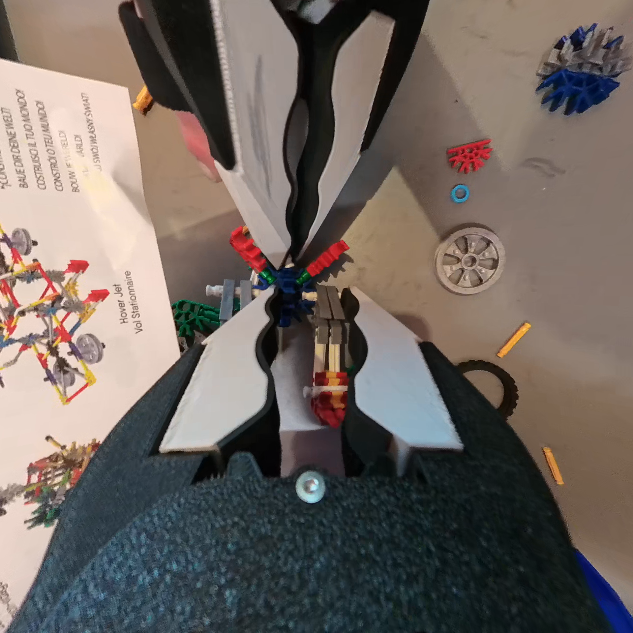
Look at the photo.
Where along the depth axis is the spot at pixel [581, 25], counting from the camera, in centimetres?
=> 13.8
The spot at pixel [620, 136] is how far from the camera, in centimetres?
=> 14.3
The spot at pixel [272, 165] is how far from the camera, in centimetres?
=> 9.7
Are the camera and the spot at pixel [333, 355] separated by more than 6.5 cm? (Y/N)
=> Y.
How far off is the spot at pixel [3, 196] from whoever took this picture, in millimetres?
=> 75
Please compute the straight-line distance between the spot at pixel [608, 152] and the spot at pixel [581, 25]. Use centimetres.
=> 6.6
